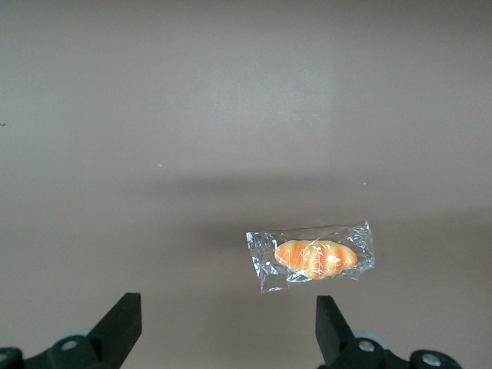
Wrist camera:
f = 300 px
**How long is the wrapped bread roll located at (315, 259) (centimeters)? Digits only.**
13.2

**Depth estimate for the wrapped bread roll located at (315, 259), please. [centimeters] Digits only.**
47.3

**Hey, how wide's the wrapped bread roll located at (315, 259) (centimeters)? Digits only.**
6.3

